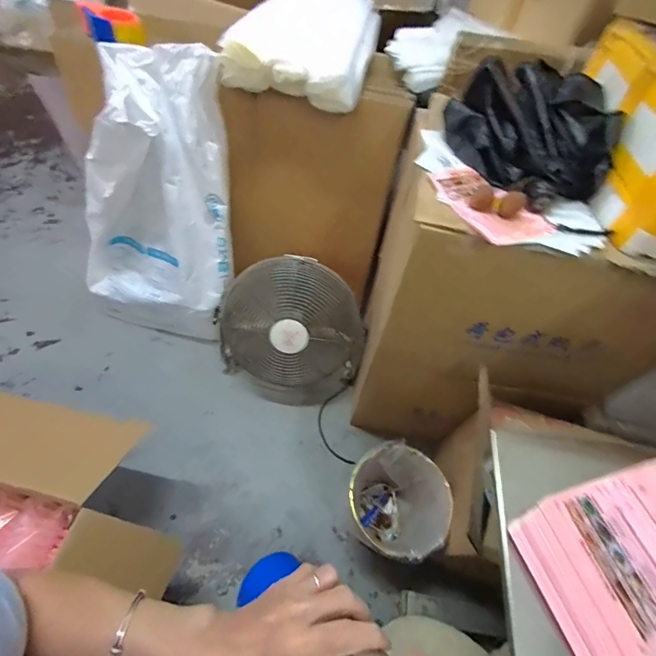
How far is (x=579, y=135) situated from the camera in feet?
1.668

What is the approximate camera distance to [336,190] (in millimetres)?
1075

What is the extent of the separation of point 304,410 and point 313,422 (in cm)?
5.0

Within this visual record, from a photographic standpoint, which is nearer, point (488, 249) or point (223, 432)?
point (488, 249)

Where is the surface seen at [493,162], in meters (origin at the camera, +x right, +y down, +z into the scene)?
(0.247, -0.248, 0.546)

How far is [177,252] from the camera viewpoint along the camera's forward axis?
1013 mm

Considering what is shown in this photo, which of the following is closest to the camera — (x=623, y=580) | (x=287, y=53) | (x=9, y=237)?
(x=623, y=580)

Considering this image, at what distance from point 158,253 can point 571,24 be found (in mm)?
1113

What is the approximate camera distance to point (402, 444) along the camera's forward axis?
841mm

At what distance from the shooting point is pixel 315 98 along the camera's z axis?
2.498 feet

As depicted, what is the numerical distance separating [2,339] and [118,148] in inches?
31.32

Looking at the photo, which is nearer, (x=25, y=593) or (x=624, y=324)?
(x=25, y=593)

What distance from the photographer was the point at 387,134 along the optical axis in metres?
0.909

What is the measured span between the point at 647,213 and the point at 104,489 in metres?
1.218

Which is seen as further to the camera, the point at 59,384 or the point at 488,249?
the point at 59,384

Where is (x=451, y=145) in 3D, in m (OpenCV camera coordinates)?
(0.203, -0.300, 0.600)

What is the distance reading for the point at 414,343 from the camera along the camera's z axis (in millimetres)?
719

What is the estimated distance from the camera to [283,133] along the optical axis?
3.051 feet

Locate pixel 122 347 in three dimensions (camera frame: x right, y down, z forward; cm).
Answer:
(-67.3, 6.6, 120.1)

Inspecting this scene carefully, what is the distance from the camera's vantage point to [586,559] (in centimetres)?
31.9

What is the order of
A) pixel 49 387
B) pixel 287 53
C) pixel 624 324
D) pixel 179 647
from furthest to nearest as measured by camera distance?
pixel 49 387 → pixel 287 53 → pixel 624 324 → pixel 179 647

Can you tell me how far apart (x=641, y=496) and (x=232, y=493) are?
868mm

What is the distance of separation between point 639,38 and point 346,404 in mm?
969
